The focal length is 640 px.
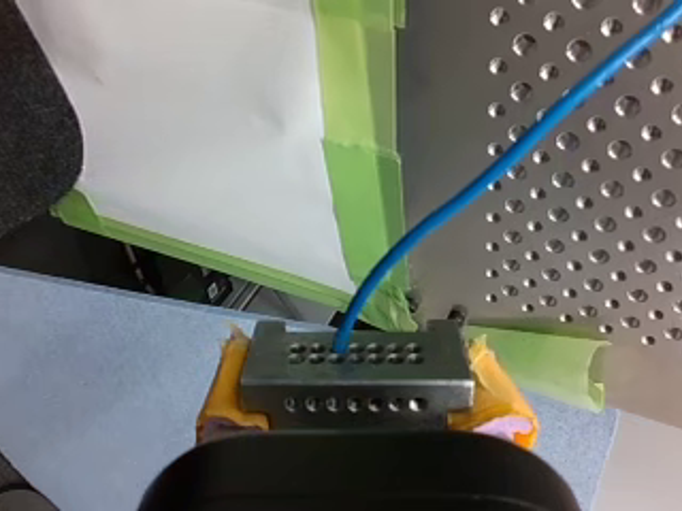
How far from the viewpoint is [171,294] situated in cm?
94.3

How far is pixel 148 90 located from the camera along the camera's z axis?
1.278ft

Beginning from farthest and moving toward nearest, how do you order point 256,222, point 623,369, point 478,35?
point 256,222, point 623,369, point 478,35

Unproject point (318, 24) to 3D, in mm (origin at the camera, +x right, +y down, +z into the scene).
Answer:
(-10, -101, 285)

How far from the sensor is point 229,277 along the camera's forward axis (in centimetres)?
107.6

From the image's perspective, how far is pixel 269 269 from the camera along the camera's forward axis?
1.500 feet

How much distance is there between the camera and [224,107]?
357 mm

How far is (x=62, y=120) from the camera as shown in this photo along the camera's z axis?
46.6cm

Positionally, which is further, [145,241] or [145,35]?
[145,241]

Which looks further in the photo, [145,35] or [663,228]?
[145,35]

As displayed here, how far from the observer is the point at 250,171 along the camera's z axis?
38.1cm

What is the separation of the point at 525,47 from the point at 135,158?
0.948ft

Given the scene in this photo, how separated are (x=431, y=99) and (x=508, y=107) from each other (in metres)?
0.03

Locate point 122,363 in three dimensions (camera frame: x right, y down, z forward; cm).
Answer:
(-18.4, 9.1, 54.1)

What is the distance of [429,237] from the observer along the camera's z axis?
346mm

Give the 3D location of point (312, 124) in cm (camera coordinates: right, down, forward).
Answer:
(-1.5, -6.7, 32.8)

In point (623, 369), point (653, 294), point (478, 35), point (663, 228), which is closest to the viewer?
point (478, 35)

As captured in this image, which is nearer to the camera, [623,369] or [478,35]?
[478,35]

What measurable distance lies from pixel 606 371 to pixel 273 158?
220mm

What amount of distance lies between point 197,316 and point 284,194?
0.453 feet

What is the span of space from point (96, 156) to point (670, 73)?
15.06 inches

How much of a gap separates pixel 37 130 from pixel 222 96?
0.626 feet

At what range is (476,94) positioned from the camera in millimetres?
271
